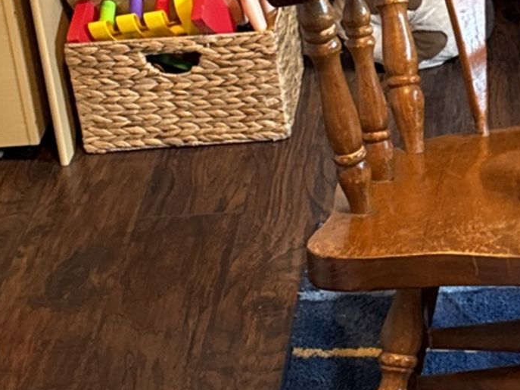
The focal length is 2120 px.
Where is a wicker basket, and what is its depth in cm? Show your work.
Pixel: (186, 98)
Edge pixels: (76, 101), (300, 77)
Apparent size = √((300 - 76)² + (101 - 77)²) = 225 px
Actual size ≈ 32.8 cm
Depth = focal length · actual size / apparent size = 2120 · 32.8 / 225 = 309.0 cm
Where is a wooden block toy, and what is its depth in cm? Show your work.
Pixel: (159, 20)
Edge pixels: (69, 26), (230, 6)
Apparent size = √((230 - 69)² + (26 - 6)²) = 162 px
Actual size ≈ 23.5 cm
Depth = focal length · actual size / apparent size = 2120 · 23.5 / 162 = 307.5 cm
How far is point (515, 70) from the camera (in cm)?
331.6
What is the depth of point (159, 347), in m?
2.67
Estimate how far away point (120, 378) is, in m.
2.62
